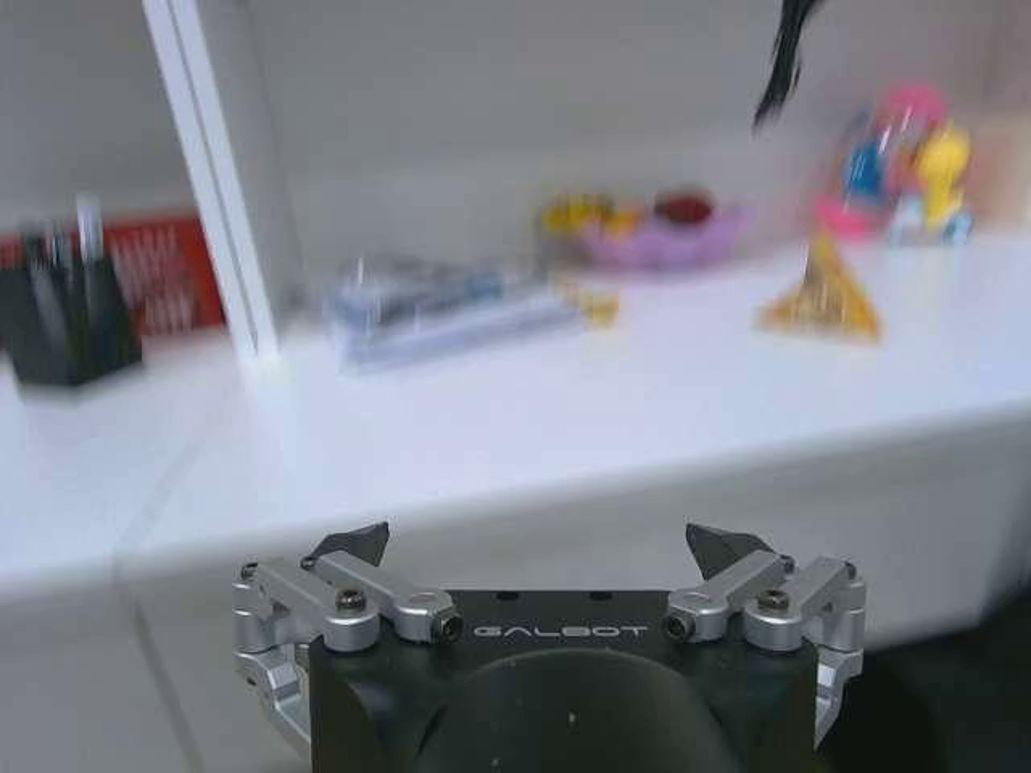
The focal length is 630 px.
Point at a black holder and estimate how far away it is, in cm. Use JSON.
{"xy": [66, 322], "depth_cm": 47.7}
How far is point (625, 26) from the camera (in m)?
0.706
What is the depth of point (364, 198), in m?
0.727
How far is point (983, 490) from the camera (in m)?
0.359
